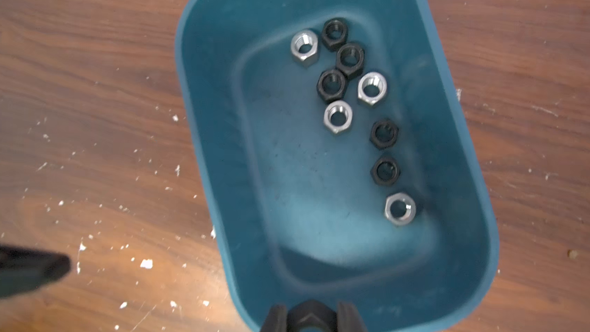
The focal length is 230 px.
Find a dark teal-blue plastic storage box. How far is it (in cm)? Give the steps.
Pixel: (463, 264)
Edges: (203, 183), (465, 120)
Span in pixels = √((465 - 203)² + (183 - 120)²) = 269 px
True span ≈ 17.0 cm
Depth = focal length · true span / span in pixels = 230 · 17.0 / 269 = 14.5 cm
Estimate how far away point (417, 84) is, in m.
0.166
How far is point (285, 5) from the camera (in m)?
0.201
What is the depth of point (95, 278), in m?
0.251
